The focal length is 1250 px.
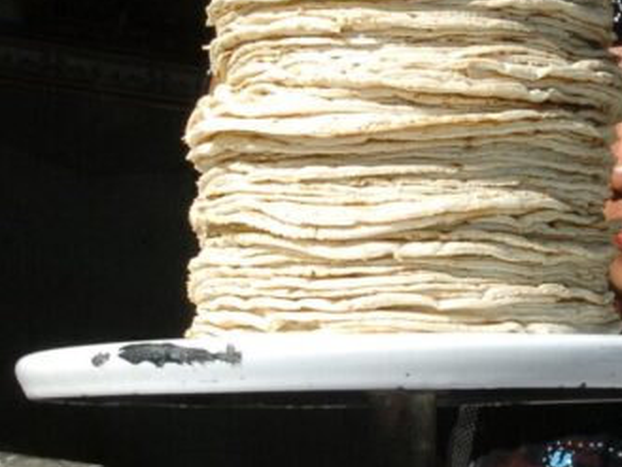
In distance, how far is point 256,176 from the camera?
56 cm

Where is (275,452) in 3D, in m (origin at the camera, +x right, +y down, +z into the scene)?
(-0.06, 0.37, 2.17)

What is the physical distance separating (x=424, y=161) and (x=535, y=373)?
15 cm

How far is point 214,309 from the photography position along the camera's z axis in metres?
0.57

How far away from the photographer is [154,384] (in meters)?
0.43

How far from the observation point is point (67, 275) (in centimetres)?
213

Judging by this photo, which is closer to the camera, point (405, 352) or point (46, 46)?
point (405, 352)

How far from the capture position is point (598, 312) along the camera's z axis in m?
0.55

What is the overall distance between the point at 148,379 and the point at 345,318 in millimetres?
115

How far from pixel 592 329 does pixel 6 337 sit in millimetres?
1590

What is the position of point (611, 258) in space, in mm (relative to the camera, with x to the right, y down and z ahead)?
(140, 12, 575)

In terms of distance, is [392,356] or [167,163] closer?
[392,356]

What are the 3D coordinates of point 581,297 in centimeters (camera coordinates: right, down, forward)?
(12, 3, 55)

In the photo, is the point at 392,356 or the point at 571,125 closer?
the point at 392,356

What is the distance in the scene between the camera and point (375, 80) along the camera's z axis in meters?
0.53

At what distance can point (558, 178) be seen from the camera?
1.80 feet

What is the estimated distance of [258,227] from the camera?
553 millimetres

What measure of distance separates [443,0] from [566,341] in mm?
192

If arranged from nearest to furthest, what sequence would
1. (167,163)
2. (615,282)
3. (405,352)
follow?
(405,352), (615,282), (167,163)

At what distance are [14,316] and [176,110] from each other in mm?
518

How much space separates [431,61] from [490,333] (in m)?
0.13

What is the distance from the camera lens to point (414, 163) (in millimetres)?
533

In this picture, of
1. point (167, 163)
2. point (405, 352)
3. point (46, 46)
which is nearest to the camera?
point (405, 352)
